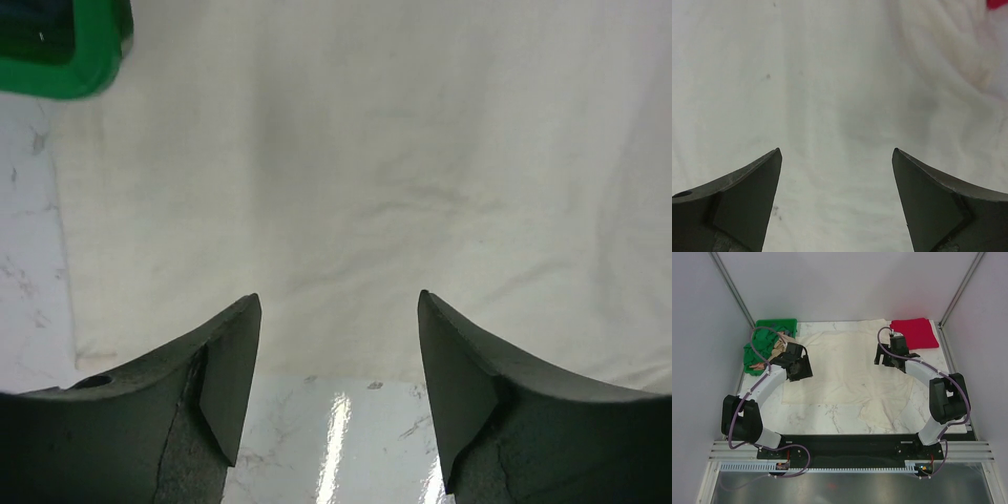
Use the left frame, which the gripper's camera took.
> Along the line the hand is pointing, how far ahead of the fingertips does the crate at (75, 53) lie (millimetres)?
Approx. 61mm.
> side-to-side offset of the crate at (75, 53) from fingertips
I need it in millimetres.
89mm to the left.
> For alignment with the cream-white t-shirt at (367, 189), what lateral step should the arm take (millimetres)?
17mm to the right.
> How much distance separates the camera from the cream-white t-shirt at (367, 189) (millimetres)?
Approx. 236mm.
